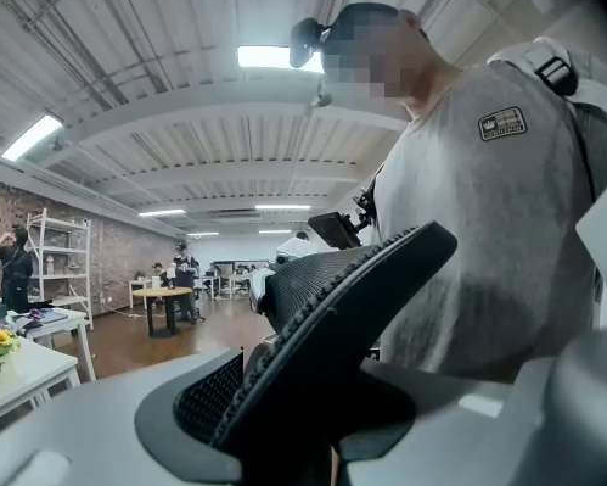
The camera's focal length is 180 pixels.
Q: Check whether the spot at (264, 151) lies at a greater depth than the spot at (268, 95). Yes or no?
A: Yes.
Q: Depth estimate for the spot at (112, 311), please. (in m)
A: 2.79 m or so.
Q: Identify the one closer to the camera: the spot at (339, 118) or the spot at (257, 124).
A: Looks like the spot at (339, 118).
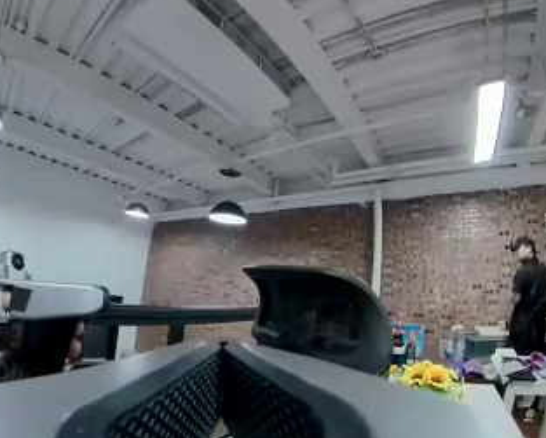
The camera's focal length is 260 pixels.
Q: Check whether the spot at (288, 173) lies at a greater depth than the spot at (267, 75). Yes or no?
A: Yes.
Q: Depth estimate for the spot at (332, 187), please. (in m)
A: 4.03 m or so.
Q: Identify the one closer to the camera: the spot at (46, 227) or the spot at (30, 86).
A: Looks like the spot at (30, 86).
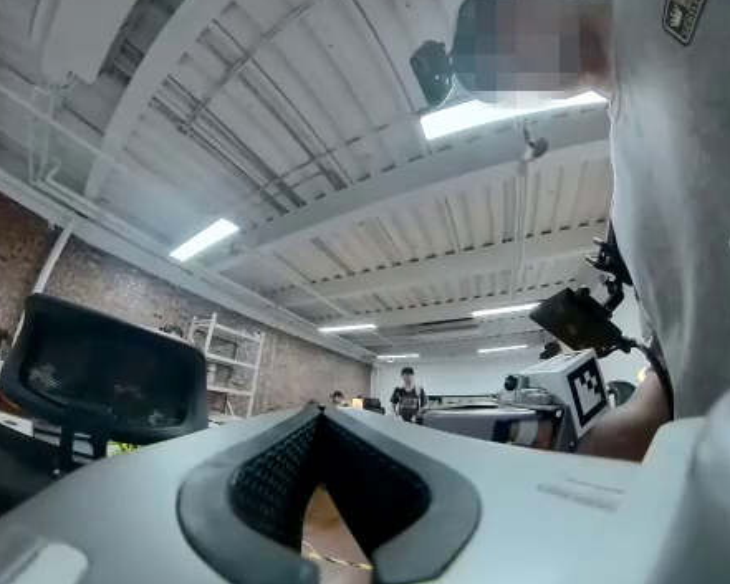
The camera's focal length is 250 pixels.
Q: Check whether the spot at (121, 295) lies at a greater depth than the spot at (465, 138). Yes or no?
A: Yes.
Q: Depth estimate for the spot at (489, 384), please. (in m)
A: 4.57 m or so.
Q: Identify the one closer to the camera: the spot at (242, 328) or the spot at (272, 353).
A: Looks like the spot at (242, 328).
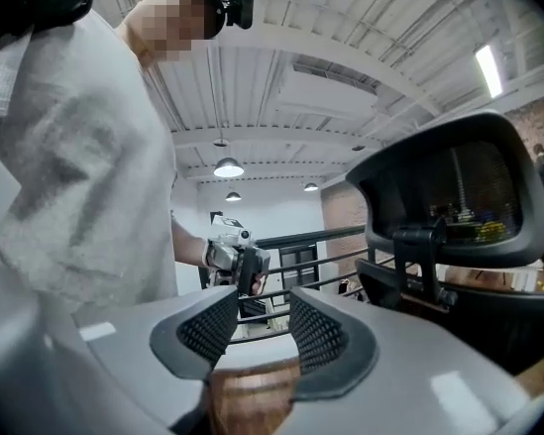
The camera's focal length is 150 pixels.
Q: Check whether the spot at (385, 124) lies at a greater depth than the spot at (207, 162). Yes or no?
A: No.
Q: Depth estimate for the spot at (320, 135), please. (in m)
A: 3.02 m or so.
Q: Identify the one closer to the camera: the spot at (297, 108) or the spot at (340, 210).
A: Looks like the spot at (297, 108).
